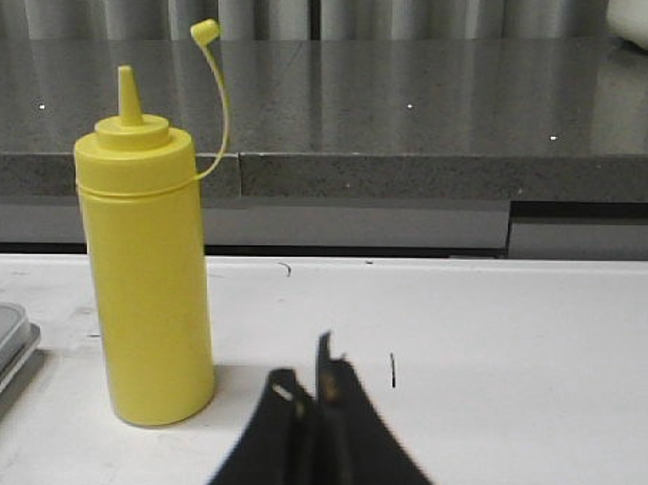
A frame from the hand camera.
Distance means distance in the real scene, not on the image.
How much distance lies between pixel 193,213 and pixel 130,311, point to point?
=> ~0.064 m
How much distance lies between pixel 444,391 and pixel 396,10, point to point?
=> ~0.835 m
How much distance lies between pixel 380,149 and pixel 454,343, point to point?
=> ~0.179 m
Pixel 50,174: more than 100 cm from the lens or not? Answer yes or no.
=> No.
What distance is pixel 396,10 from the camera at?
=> 1.131 m from the camera.
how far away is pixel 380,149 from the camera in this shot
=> Close to 0.582 m.
